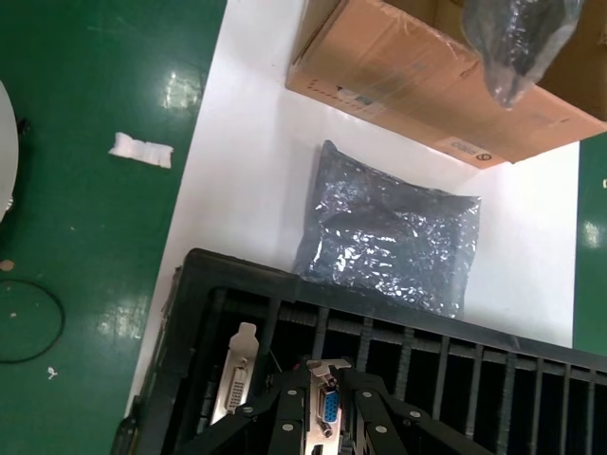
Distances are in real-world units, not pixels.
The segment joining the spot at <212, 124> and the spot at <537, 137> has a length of 35.9 cm.
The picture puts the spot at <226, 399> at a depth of 22.6 cm.
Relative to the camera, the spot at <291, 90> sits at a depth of 43.3 cm.
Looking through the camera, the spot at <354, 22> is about 30.5 cm away.
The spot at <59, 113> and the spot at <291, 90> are 77.3 cm apart.
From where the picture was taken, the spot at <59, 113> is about 91.1 cm away.
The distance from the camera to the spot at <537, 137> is 41.3 cm.
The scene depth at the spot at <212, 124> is 39.4 cm.
